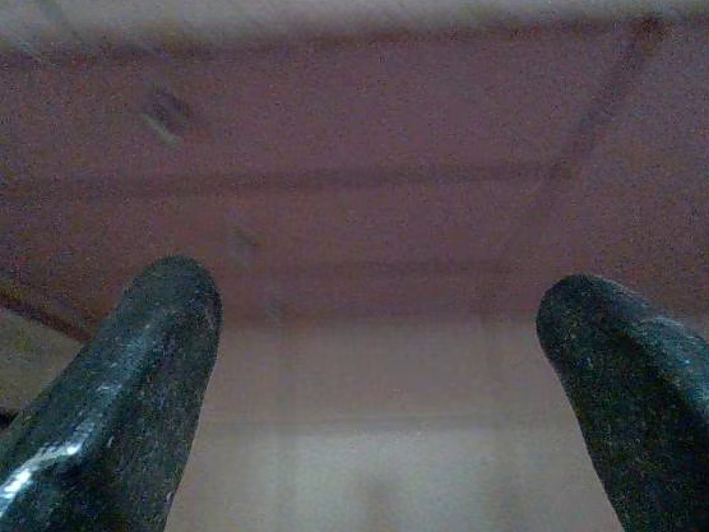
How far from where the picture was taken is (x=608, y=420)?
80mm

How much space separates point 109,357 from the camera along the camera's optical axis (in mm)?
66

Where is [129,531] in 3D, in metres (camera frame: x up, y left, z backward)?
(-0.034, 0.028, -0.065)

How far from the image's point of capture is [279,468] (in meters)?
0.705

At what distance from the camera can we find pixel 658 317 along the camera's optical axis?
76 mm

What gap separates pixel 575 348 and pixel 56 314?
0.620 m

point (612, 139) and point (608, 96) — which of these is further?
point (612, 139)

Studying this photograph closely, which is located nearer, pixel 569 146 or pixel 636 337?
pixel 636 337

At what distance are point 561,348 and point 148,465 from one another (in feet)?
0.234

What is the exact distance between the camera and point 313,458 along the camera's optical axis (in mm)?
708

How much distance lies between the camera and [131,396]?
6.3 cm

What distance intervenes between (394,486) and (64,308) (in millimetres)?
466

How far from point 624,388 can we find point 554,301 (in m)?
0.026

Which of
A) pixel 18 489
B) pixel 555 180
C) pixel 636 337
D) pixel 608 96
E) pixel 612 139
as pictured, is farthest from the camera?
pixel 555 180

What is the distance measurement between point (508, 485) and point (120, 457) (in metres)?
0.711

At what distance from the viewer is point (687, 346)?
69 millimetres

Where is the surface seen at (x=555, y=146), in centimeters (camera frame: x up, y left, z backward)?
(7.3, -12.3, -31.6)

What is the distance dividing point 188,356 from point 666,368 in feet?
0.221

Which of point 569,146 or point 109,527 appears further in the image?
point 569,146

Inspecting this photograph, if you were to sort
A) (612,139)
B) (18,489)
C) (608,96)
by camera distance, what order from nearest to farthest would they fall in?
(18,489), (608,96), (612,139)

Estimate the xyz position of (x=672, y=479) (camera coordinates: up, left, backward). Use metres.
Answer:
(-0.027, -0.041, -0.066)

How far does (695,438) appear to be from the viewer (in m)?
0.061

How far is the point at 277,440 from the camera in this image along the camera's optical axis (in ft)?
2.357
